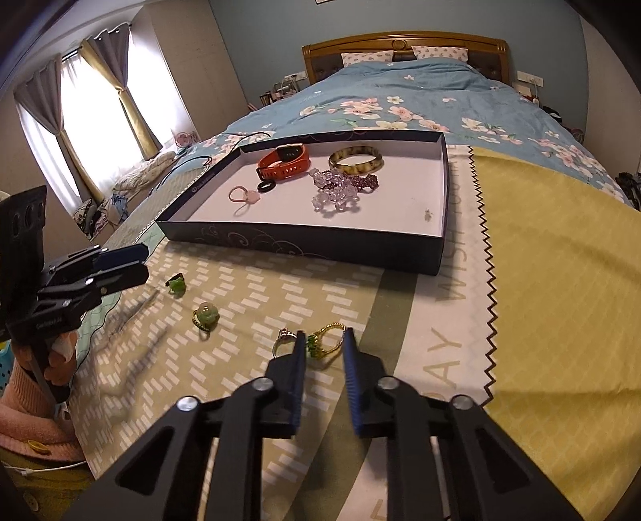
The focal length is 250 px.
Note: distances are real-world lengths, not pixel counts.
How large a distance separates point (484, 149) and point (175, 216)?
1.275ft

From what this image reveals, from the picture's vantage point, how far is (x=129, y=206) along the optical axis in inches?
61.69

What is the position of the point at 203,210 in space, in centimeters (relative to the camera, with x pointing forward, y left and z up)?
(28.5, 15.4, 8.7)

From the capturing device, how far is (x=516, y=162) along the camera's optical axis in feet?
0.626

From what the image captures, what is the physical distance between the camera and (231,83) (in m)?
2.019

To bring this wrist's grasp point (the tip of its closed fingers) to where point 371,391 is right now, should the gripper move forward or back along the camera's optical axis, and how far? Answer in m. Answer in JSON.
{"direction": "back", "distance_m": 0.053}

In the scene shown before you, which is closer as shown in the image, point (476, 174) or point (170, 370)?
point (170, 370)

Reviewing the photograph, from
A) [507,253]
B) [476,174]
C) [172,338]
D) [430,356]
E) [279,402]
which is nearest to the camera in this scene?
[279,402]

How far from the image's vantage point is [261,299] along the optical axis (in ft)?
0.548

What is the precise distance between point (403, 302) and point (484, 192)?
0.146 m

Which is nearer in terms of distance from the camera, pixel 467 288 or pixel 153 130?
pixel 467 288

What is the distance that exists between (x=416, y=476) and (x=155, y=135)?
2872 mm

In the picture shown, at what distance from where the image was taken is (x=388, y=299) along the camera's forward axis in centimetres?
14.3

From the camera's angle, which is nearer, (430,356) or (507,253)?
(430,356)

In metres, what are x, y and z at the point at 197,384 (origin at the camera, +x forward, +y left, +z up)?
(0.134, 0.081, -0.069)

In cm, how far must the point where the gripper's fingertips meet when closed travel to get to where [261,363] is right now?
3.9

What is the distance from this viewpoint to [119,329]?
0.606ft

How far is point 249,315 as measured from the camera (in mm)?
161

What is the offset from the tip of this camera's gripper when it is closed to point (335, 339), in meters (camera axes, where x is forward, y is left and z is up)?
(0.006, -0.006, 0.002)

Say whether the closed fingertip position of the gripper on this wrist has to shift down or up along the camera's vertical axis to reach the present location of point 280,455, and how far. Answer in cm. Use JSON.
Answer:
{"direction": "down", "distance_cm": 5.2}

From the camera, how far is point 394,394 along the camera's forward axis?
0.231 feet

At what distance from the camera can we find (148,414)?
0.403 ft

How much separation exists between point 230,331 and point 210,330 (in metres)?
0.017

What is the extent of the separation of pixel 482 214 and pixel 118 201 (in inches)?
92.02

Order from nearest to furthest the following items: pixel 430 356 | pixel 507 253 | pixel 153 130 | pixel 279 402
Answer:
1. pixel 279 402
2. pixel 430 356
3. pixel 507 253
4. pixel 153 130

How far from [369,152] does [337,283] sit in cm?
19.5

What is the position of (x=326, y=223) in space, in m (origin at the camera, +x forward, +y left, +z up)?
(0.201, -0.004, 0.044)
